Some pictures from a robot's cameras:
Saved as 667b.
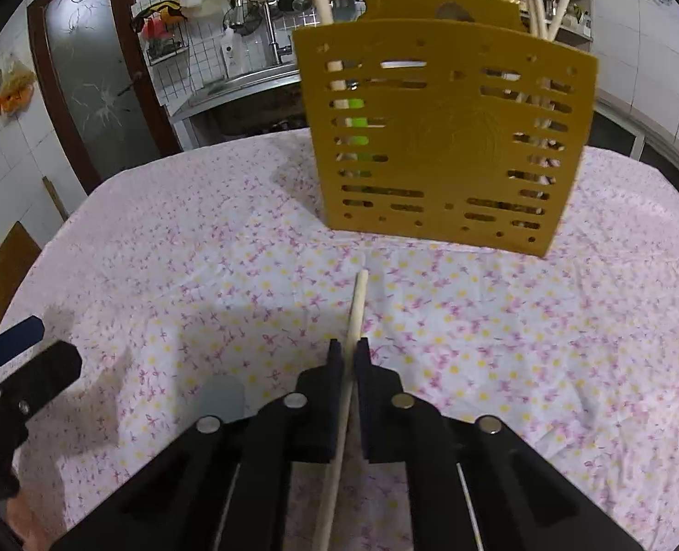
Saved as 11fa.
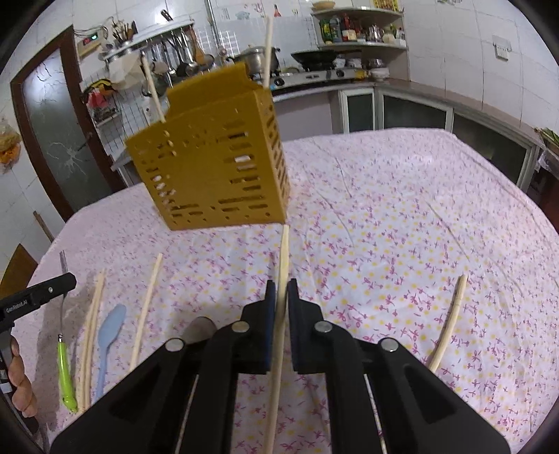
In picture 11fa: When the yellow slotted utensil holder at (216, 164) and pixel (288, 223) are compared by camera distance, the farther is pixel (288, 223).
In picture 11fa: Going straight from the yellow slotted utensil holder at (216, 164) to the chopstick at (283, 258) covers 0.107 meters.
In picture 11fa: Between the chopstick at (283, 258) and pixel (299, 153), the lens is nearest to the chopstick at (283, 258).
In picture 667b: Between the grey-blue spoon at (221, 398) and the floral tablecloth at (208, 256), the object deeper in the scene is the floral tablecloth.
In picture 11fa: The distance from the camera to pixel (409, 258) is 0.155 meters.
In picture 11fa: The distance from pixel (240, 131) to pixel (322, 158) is 0.173 meters.
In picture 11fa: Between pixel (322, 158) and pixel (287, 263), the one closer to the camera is pixel (287, 263).
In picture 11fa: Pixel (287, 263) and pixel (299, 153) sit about 0.240 meters from each other.
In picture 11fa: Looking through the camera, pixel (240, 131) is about 0.161 meters away.
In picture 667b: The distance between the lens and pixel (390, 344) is 0.129 meters.
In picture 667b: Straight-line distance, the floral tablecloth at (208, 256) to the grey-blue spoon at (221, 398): 0.104 meters.
